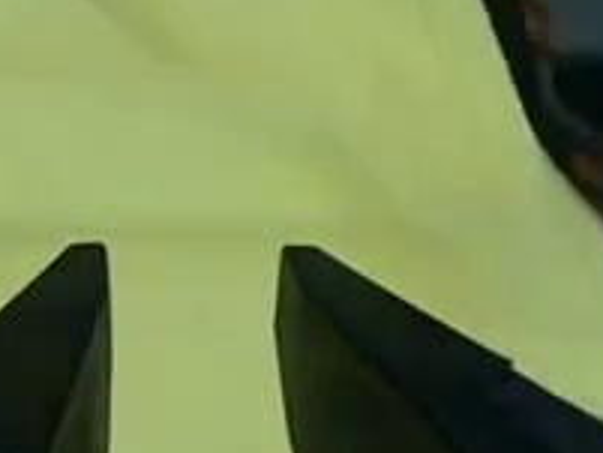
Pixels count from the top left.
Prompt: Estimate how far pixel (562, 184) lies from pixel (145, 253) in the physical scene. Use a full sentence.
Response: Pixel (145, 253) and pixel (562, 184) sit about 14.9 centimetres from each other.

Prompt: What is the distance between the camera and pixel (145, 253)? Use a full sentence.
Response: Pixel (145, 253) lies at roughly 31.0 centimetres from the camera.

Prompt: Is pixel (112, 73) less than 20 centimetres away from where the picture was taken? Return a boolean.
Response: false

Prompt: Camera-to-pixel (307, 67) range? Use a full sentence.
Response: Looking through the camera, pixel (307, 67) is about 33.9 centimetres away.

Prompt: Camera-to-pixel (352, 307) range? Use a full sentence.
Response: The distance between the lens and pixel (352, 307) is 9.2 centimetres.

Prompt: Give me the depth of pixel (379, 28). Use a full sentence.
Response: Pixel (379, 28) sits 35.0 centimetres from the camera.

